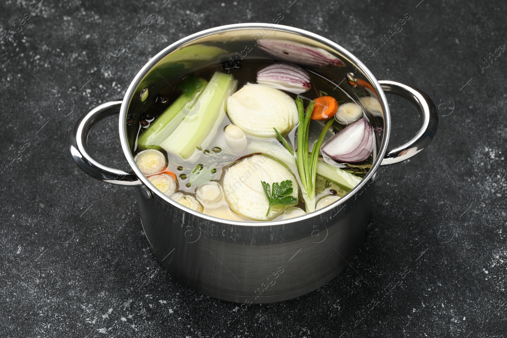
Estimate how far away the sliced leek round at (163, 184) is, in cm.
96.8
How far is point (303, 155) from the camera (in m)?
0.98
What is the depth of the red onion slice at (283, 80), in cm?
103.6
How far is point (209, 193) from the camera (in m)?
0.96
